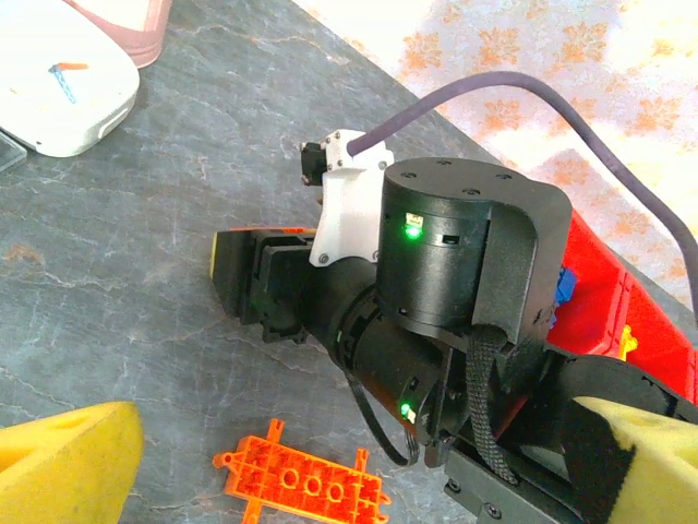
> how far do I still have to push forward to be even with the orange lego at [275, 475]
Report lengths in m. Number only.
0.104
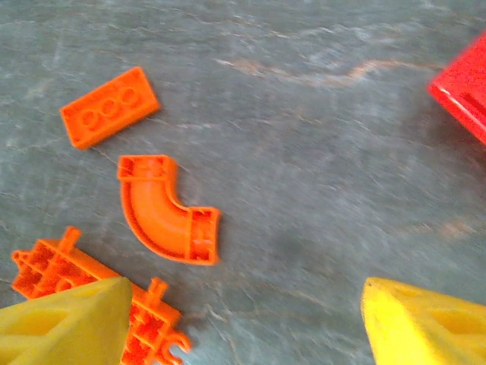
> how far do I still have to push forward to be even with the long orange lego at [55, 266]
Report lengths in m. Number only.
0.066
